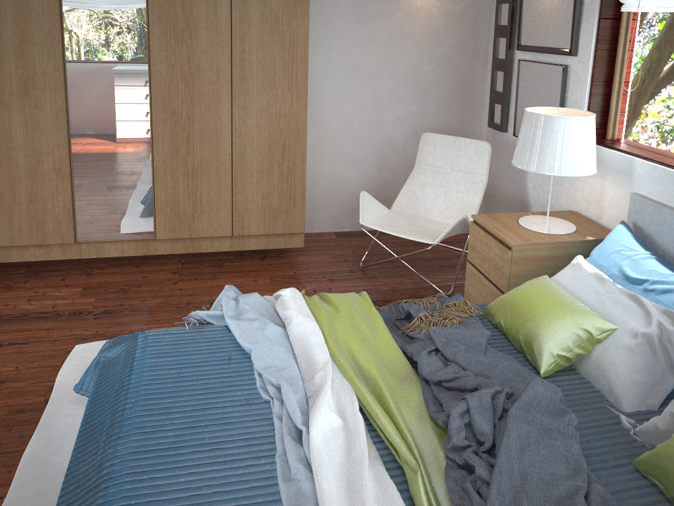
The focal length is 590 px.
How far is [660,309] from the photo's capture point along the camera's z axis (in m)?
2.14

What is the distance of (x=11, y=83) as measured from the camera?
298 cm

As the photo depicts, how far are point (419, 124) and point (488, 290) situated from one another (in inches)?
62.7

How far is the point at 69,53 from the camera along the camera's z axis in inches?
118

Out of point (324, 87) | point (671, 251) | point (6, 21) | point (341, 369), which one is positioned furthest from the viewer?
point (324, 87)

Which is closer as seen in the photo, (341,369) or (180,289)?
(341,369)

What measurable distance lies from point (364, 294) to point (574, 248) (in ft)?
3.55

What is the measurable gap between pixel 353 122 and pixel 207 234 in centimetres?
131

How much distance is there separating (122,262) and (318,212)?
53.7 inches

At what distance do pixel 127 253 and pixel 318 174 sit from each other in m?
1.39

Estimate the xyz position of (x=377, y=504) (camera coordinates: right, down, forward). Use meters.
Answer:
(0.10, 0.60, 1.57)

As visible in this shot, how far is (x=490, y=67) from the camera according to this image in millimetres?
4072

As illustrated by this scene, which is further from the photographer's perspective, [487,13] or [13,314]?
[487,13]

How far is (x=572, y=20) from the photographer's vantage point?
120 inches

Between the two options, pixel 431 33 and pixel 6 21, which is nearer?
pixel 6 21

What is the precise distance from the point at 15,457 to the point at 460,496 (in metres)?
1.54

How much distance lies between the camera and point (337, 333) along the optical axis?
7.35 feet

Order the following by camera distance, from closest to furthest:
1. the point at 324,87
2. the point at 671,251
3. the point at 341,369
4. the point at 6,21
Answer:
the point at 341,369 < the point at 671,251 < the point at 6,21 < the point at 324,87

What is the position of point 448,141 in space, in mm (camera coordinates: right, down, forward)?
(727, -715, 3751)

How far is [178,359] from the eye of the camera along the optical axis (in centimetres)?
220

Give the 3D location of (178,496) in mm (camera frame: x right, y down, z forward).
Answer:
(-404, 609, 1630)

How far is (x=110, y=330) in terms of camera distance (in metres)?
2.96

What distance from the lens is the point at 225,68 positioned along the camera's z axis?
3173 millimetres
